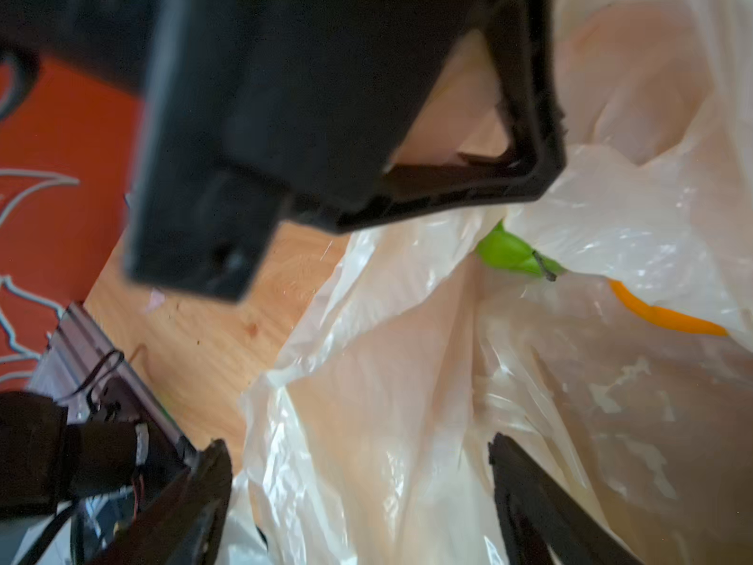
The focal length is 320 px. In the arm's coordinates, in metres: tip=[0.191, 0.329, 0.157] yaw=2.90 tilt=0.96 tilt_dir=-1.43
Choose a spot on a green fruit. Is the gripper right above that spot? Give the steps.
Green fruit: at (514, 255)
Where the gripper would land: (457, 432)
Gap right in the image ~ 0.051 m
Gap up in the image ~ 0.093 m
Image right, in the arm's axes = (cos(yaw), sin(yaw)) = (cos(2.90), sin(2.90)) = (-0.971, 0.239)
Image up, in the arm's axes = (-sin(yaw), cos(yaw)) = (-0.239, -0.971)
Move = gap right * image right + gap up * image up = 0.051 * (-0.971, 0.239) + 0.093 * (-0.239, -0.971) = (-0.072, -0.078) m
Target = tip + move = (0.191, 0.329) + (-0.072, -0.078) = (0.119, 0.251) m
Distance to move = sqrt((-0.072)**2 + (-0.078)**2) = 0.106 m
Lined up (within 0.02 m)? 0.106 >= 0.02, so no
